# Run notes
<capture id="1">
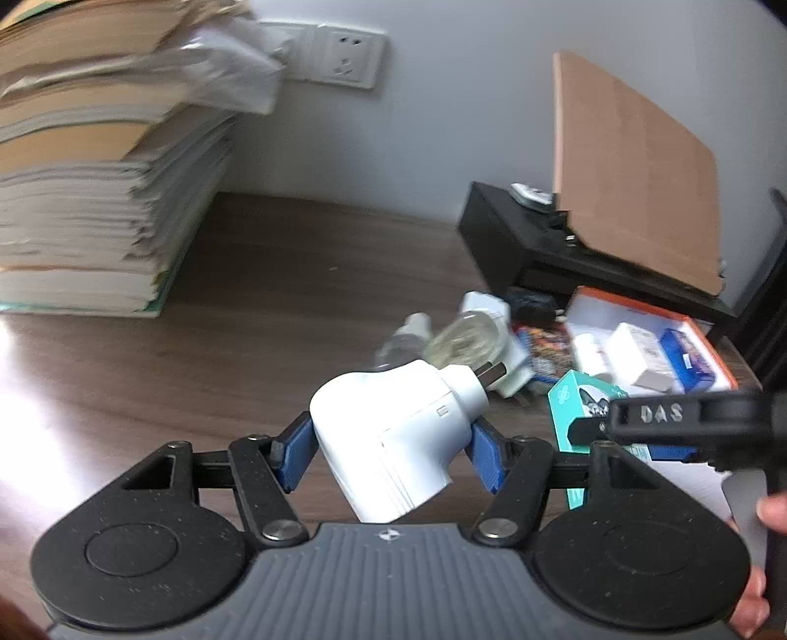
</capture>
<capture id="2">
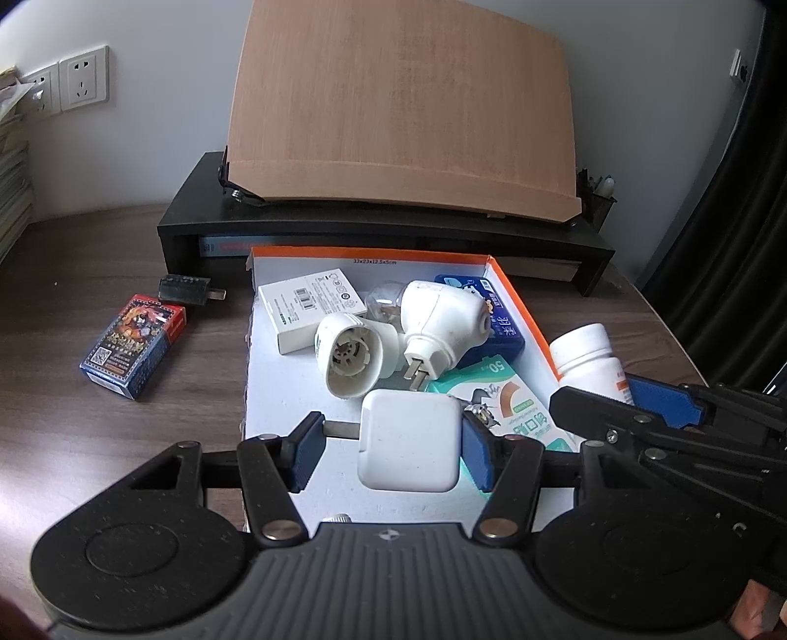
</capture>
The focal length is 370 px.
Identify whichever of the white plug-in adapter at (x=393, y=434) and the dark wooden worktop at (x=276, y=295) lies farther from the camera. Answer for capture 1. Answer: dark wooden worktop
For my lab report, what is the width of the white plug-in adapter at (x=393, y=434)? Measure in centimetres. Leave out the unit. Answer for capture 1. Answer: 6.4
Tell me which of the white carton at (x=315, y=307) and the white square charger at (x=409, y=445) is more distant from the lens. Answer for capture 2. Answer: white carton
